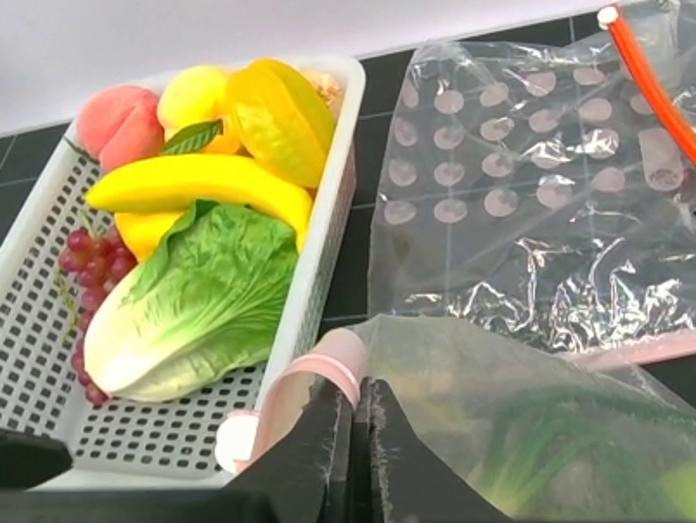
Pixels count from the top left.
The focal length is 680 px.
What is the depth value of the spot at (388, 193)? Use mm. Roughly is fine. Answer: 554 mm
Along the viewing direction, how far away is the spot at (357, 369)? Use mm. Roughly is fine. Answer: 140 mm
Now find how far the spot at (38, 348) is from the spot at (499, 70). Use mm. Roughly is fine. Answer: 441 mm
Is it more than 1000 mm from the camera to the spot at (665, 71)? (yes/no) Answer: no
i need the depth for the spot at (225, 137)
Use mm. Roughly is fine. Answer: 501 mm
Is the distance from the camera to the spot at (499, 70) smaller than the distance from the camera to the spot at (38, 348)? (yes/no) Answer: no
Determine the distance from the spot at (665, 71) to the spot at (388, 193). Use mm. Roughly is fine. Answer: 224 mm
Tell me the distance from the viewpoint to the spot at (23, 316). Use mm. Roughly is fine. Answer: 511 mm
